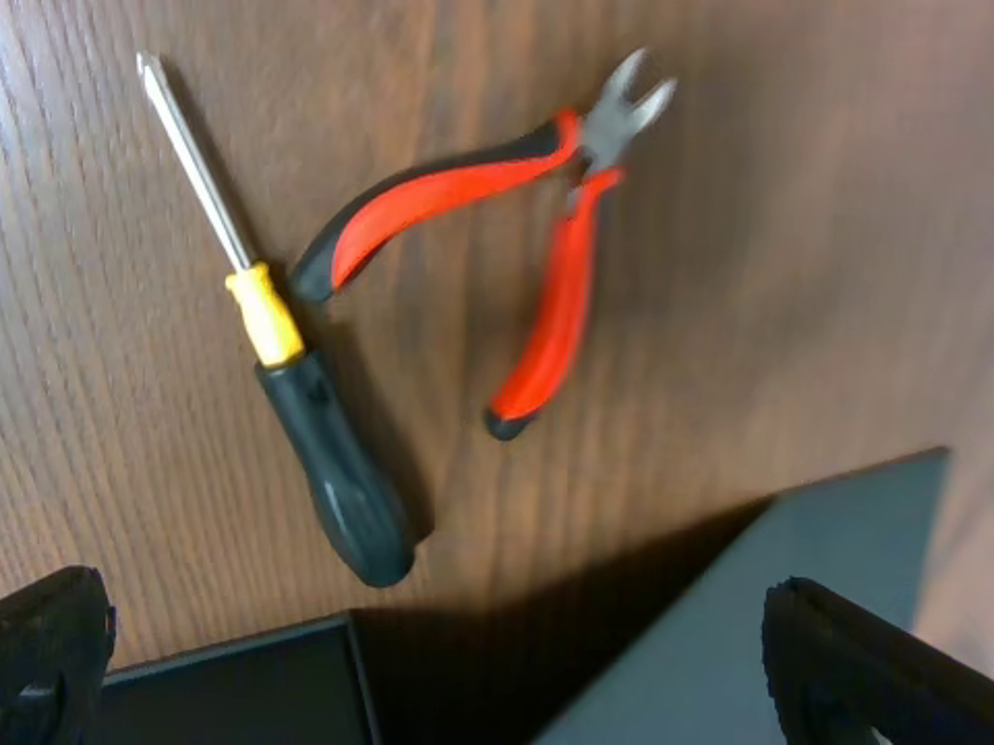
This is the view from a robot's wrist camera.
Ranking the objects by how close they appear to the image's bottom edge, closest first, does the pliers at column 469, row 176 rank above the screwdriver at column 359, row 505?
No.
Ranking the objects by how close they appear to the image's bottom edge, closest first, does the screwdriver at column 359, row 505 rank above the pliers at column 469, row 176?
Yes.
